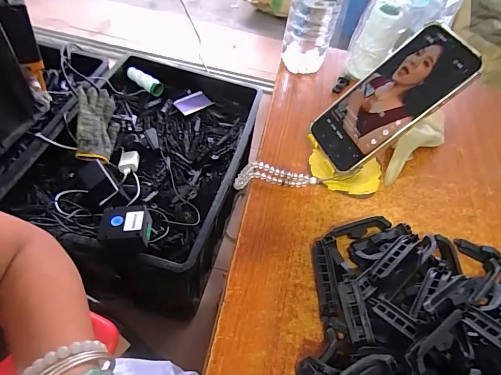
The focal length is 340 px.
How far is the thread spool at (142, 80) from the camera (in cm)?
96.5
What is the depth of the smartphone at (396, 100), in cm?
36.0
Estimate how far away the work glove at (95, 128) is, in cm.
81.5
